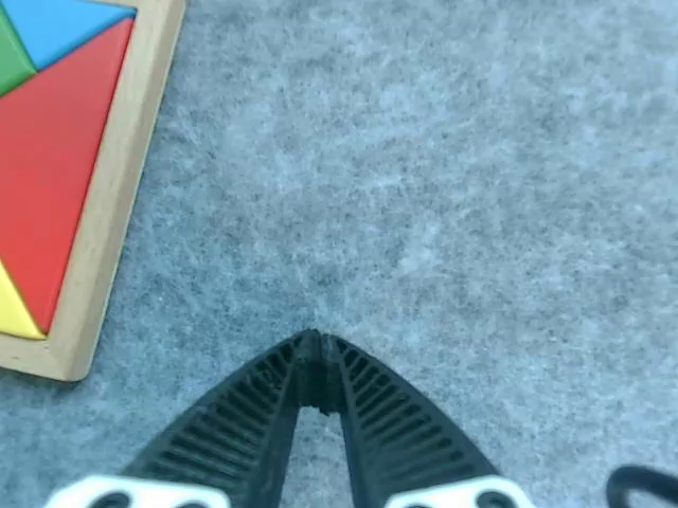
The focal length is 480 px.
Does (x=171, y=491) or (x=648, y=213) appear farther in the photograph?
(x=648, y=213)

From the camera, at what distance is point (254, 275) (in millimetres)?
137

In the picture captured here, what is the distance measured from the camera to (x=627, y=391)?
0.419ft

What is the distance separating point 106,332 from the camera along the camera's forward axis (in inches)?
5.41

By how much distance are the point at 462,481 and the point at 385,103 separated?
10.5 cm

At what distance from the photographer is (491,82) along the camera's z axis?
0.14m

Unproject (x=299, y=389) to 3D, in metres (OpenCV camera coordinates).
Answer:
(-0.012, 0.032, 0.112)

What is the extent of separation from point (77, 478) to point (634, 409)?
151 millimetres

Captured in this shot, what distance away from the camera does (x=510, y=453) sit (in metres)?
0.13

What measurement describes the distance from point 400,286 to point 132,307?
77 mm

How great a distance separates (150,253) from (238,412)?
0.07 m

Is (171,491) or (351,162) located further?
(351,162)

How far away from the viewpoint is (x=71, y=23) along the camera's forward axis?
0.14 meters

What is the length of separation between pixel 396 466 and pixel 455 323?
56 mm

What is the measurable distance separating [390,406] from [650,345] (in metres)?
0.08

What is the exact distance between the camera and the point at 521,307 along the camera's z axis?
5.21 inches

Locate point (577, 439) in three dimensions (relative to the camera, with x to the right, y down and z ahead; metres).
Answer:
(0.060, 0.049, 0.127)

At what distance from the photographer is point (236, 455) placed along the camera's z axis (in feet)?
0.28

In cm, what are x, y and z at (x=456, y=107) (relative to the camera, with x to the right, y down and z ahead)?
(3.1, -4.3, 14.1)

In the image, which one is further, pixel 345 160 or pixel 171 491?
pixel 345 160

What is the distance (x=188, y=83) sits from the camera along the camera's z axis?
5.83 inches
